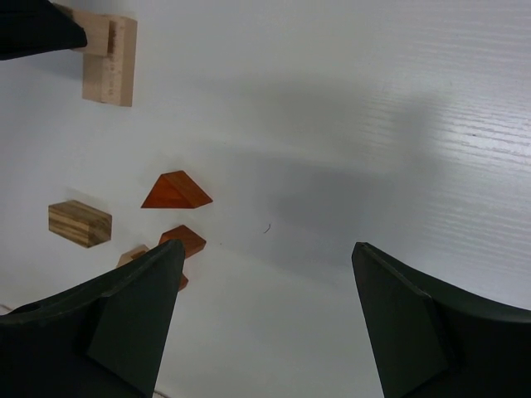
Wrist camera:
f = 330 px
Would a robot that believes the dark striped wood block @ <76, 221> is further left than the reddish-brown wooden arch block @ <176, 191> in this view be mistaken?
no
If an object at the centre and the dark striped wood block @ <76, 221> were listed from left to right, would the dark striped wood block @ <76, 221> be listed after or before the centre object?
before
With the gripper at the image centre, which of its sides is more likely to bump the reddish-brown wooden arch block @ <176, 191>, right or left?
left
